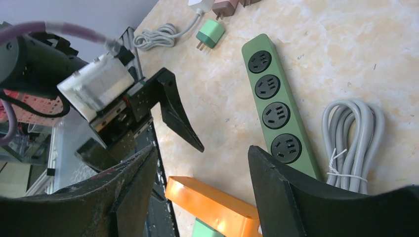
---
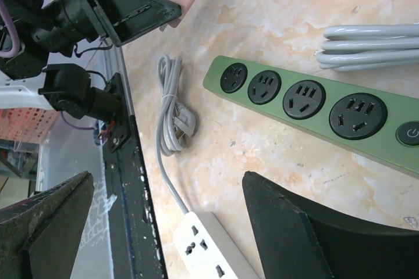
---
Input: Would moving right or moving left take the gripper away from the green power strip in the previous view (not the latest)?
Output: left
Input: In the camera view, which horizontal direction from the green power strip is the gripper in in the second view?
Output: left
